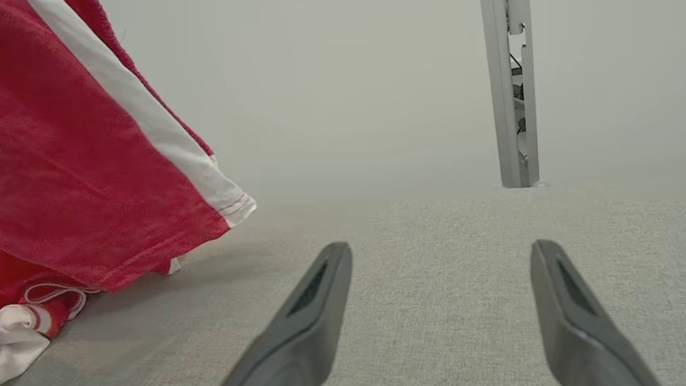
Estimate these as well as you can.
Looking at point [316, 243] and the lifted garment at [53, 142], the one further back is point [316, 243].
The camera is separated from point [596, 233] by 32.7 centimetres.
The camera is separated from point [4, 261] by 38.2 centimetres.
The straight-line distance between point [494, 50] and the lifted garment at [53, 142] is 54.5 centimetres.
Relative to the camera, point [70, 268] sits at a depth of 37.4 centimetres.
